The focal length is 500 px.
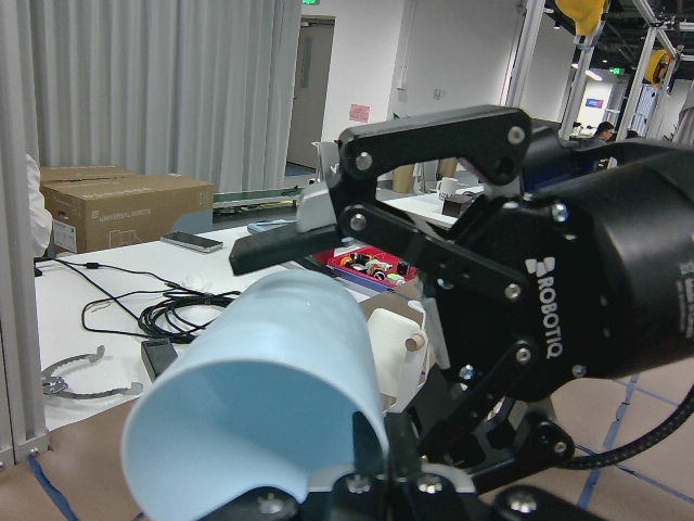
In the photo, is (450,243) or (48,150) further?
(48,150)

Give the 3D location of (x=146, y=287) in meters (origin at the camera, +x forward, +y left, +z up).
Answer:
(1.100, 0.443, -0.053)

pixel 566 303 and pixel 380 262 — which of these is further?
pixel 380 262

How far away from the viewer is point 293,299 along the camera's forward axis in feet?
0.550

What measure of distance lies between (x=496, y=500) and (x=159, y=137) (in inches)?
160.58

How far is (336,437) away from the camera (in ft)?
0.594

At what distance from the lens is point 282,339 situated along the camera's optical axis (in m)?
0.136

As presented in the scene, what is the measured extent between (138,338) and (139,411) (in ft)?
2.691

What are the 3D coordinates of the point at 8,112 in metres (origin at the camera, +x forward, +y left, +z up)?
(0.393, 0.268, 0.118)

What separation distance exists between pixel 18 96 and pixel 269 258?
35.8 cm

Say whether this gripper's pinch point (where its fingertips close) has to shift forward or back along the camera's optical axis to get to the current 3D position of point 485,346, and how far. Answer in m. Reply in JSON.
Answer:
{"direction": "forward", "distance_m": 0.022}

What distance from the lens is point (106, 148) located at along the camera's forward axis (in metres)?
3.495

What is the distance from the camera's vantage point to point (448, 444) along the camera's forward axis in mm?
190

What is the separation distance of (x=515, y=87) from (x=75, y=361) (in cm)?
113.6

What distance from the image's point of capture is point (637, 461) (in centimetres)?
64.0

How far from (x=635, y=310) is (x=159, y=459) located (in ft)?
0.497

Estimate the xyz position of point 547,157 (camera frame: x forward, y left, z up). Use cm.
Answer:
(20.3, -8.0, 4.2)

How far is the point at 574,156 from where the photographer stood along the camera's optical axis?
0.207 meters

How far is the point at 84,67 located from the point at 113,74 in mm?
193

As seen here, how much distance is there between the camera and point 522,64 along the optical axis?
123.7cm

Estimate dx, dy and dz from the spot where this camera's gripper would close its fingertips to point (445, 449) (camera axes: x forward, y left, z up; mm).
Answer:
(31, -24, -14)

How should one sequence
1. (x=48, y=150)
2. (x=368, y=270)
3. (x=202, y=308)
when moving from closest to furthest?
(x=202, y=308), (x=368, y=270), (x=48, y=150)

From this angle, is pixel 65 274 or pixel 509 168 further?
pixel 65 274

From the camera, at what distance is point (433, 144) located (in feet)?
0.523

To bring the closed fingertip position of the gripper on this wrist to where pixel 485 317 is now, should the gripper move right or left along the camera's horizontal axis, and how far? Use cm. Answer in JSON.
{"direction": "right", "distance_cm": 3.6}

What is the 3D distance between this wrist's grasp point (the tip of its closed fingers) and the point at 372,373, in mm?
22

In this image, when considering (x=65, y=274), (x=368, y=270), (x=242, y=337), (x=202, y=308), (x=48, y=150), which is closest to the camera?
(x=242, y=337)
